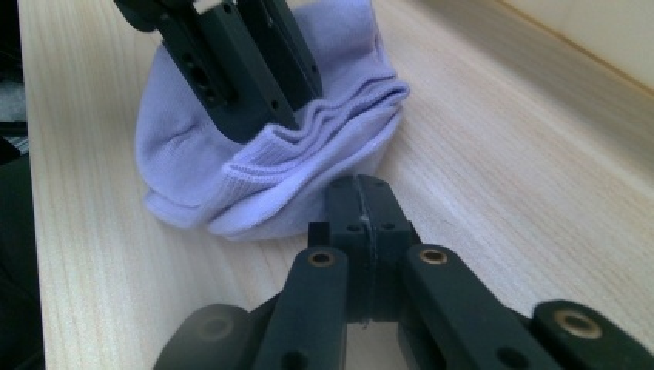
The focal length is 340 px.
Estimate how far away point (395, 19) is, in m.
0.158
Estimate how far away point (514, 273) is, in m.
0.097
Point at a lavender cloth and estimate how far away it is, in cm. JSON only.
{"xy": [230, 187], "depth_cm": 8.8}
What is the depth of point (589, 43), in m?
0.122
